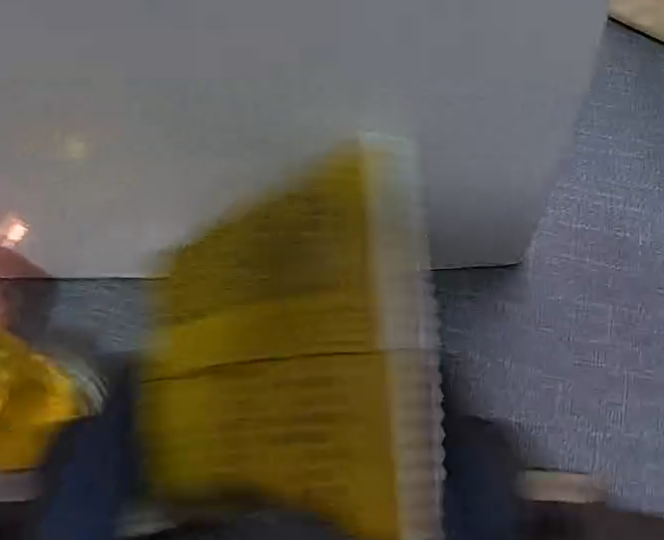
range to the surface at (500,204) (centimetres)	12
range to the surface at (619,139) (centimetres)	17
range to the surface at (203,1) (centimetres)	8
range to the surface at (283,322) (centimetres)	10
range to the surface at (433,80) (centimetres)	10
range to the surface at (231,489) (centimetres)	10
